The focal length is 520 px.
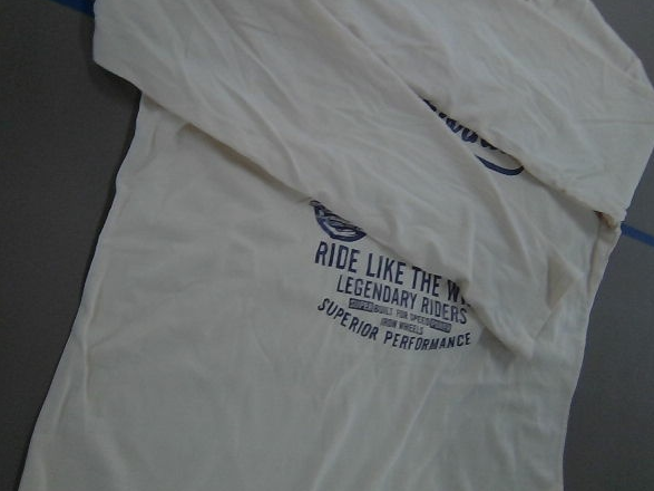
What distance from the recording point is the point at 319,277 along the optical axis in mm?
354

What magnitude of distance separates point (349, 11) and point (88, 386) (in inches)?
11.79

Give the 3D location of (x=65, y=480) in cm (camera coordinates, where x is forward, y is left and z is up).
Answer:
(28.5, 14.6, -13.1)

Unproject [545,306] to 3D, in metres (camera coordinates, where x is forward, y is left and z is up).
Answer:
(0.440, -0.184, -0.051)

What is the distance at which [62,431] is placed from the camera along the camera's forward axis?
28.6 cm

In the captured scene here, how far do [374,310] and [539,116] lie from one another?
8.81 inches

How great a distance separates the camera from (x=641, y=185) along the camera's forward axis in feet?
1.656

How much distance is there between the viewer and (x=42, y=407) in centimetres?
28.3

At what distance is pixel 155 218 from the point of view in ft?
1.016

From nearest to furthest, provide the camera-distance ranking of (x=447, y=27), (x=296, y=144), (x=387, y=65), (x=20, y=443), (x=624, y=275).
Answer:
(x=20, y=443)
(x=296, y=144)
(x=387, y=65)
(x=447, y=27)
(x=624, y=275)

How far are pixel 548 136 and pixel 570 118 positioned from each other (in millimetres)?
34

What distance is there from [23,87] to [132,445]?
21.2cm

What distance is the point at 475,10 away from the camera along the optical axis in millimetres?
420

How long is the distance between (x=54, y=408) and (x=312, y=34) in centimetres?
28.4

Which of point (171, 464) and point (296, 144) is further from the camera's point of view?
point (296, 144)

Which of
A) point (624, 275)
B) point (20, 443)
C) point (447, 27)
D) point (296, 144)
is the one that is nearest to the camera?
point (20, 443)

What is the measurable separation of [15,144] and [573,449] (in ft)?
1.598

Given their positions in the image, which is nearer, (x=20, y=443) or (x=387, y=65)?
(x=20, y=443)

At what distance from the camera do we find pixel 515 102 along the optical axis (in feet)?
1.408

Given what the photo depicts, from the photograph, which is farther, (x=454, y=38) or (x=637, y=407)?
(x=637, y=407)

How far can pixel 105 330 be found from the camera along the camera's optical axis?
29.7cm

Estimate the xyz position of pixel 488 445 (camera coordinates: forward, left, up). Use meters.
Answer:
(0.414, -0.129, -0.159)

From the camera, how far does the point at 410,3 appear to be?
39.3 cm
